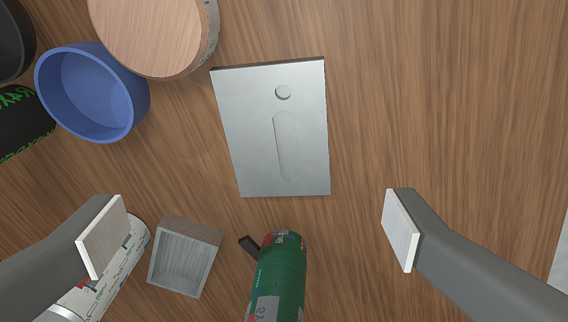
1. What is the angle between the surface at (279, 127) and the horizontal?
About 0°.
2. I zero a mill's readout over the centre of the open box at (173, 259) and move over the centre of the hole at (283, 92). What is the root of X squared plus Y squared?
About 10in.
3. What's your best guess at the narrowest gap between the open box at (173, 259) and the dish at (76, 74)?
About 4in.
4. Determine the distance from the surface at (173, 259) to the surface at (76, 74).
About 9in.
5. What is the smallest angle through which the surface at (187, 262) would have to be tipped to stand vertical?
About 90°.
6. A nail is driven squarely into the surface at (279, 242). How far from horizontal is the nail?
About 0°.
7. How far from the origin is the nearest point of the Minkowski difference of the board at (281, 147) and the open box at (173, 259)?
About 3in.
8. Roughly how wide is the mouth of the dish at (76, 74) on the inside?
About 3in.
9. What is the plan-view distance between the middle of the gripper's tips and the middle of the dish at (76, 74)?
About 7in.
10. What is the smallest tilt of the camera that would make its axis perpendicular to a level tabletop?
About 33°.
